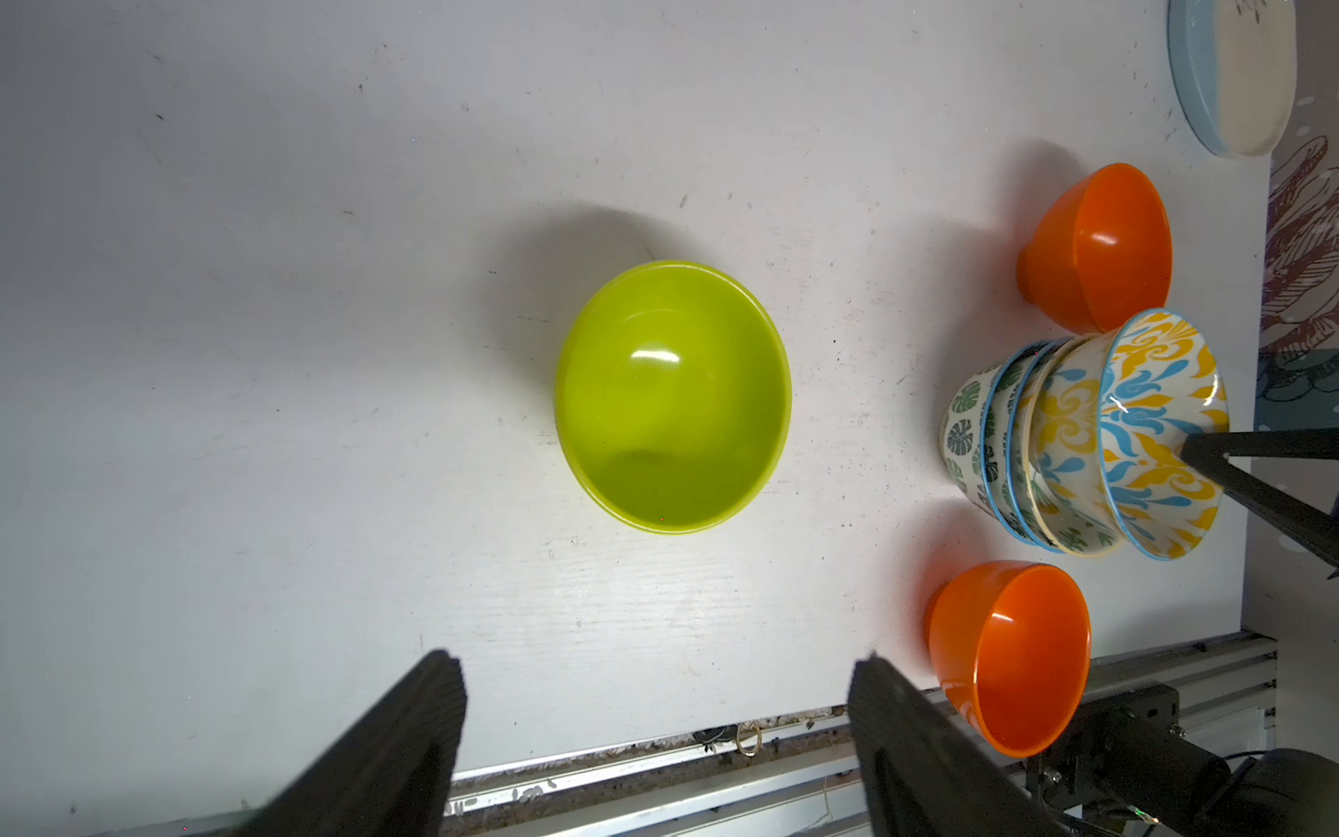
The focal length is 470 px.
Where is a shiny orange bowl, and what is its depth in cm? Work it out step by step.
Pixel: (992, 672)
Opposite edges: (931, 659), (1089, 659)
Span in the image = 1089 − 931 = 158 px
True span ≈ 10.5 cm
Depth = focal length × true span / span in the image = 470 × 10.5 / 158 = 31.2 cm
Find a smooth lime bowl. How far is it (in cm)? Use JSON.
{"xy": [671, 396], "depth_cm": 25.1}
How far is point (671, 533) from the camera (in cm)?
20.3
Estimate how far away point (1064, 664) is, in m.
0.312
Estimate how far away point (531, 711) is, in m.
0.242
